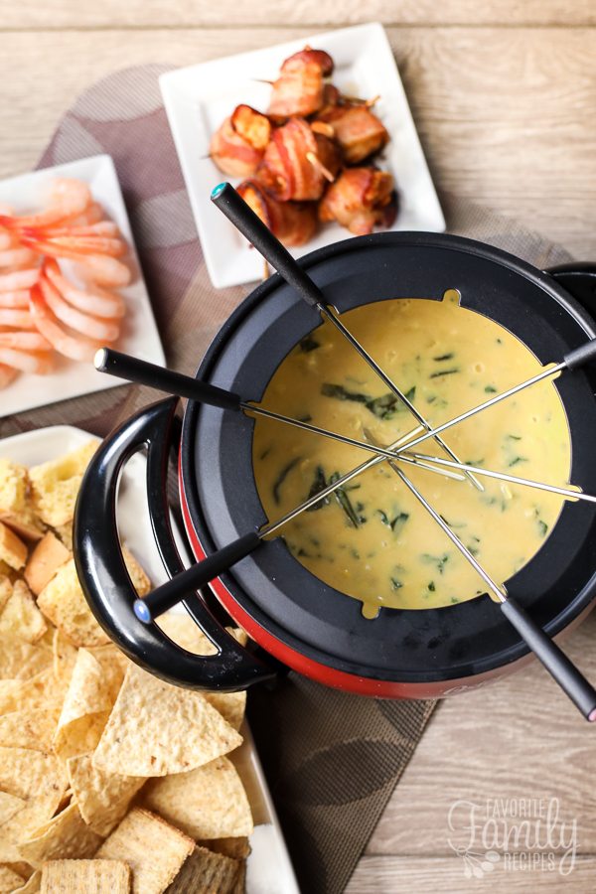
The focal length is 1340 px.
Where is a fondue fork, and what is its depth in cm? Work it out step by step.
Position in the image: (227, 398)
Opposite edges: (96, 357), (463, 479)
Span in pixels = √((463 - 96)² + (479 - 357)²) = 387 px
Physical span ≈ 16.5 cm
Distance = focal length × physical span / span in pixels = 1340 × 16.5 / 387 = 57.1 cm
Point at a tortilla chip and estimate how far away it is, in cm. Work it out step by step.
Position in the image: (161, 730)
Opposite edges: (103, 732), (234, 730)
Span in pixels = √((234 - 103)² + (732 - 730)²) = 131 px
Physical span ≈ 6.8 cm
Distance = focal length × physical span / span in pixels = 1340 × 6.8 / 131 = 69.6 cm
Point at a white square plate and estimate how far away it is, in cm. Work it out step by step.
Position in the image: (240, 84)
Opposite edges: (179, 158), (409, 114)
Span in pixels = √((409 - 179)² + (158 - 114)²) = 234 px
Physical span ≈ 14.0 cm
Distance = focal length × physical span / span in pixels = 1340 × 14.0 / 234 = 80.2 cm
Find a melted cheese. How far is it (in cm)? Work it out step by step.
Position in the image: (378, 502)
Opposite edges: (372, 615), (456, 293)
Span in pixels = √((456 - 372)² + (615 - 293)²) = 333 px
Physical span ≈ 16.2 cm
Distance = focal length × physical span / span in pixels = 1340 × 16.2 / 333 = 65.2 cm
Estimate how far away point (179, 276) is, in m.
0.808
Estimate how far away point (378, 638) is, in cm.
60.5
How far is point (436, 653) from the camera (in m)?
0.607
